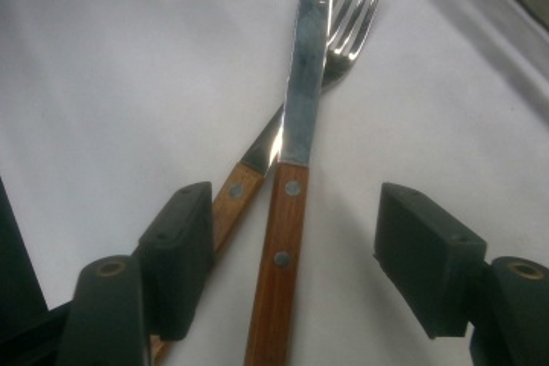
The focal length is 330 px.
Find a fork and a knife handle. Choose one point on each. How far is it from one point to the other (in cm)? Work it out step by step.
Fork: pixel (346, 41), depth: about 14.4 cm
Knife handle: pixel (270, 324), depth: about 12.1 cm
Offset across the image: about 11.8 cm
Depth offset = 14.4 - 12.1 = 2.3 cm
Straight-line distance = sqrt(offset across the image^2 + depth offset^2) = sqrt(11.8^2 + 2.3^2) = 12.0 cm
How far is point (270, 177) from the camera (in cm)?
14.1
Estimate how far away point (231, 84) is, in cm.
15.4
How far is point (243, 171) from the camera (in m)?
0.132
